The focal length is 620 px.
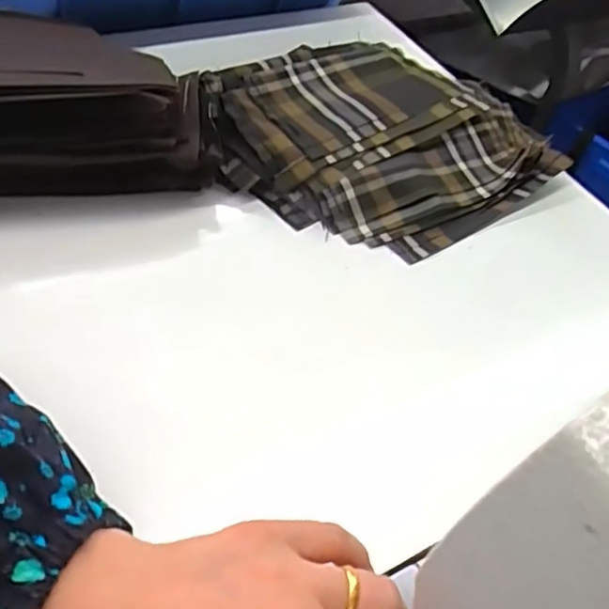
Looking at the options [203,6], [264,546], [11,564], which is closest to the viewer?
[11,564]

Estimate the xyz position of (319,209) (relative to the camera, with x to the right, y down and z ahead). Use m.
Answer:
(0.010, -0.068, 0.443)

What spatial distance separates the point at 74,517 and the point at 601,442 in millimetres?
200

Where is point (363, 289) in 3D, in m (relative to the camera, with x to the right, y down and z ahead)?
(0.040, -0.010, 0.424)

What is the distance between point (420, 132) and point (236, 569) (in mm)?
363

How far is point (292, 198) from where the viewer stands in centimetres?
44.7

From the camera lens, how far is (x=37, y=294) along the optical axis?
0.387 meters

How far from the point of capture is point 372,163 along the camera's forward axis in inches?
17.90

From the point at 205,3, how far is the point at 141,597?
1.820 feet

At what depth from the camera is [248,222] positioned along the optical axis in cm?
43.7

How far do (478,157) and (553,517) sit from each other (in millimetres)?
441

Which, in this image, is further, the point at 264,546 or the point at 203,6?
the point at 203,6

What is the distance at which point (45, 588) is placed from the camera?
21.3cm

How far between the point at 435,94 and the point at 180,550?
0.418 m

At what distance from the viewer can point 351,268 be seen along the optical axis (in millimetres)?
429

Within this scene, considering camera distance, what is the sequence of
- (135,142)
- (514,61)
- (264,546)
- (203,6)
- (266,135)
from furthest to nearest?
(514,61) → (203,6) → (266,135) → (135,142) → (264,546)

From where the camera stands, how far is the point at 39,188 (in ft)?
1.354

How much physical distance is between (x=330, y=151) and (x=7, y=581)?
33.5 cm

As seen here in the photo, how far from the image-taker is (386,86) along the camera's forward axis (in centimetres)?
51.3

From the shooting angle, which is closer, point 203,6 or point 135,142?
point 135,142

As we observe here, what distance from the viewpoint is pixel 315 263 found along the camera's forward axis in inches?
16.87

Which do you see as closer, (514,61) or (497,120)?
(497,120)

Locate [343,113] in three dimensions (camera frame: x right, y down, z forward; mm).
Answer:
(30, -147, 476)
